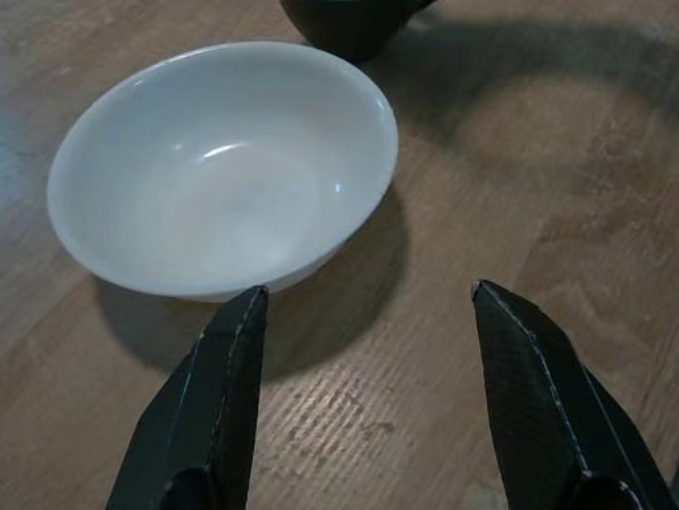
<question>What depth does the camera see the spot at pixel (335,166) at? Report lengths in centimeters. Roughly is fine. Number only.</question>
<answer>27</answer>
<question>is there a bowl here
Yes or no?</question>
<answer>yes</answer>
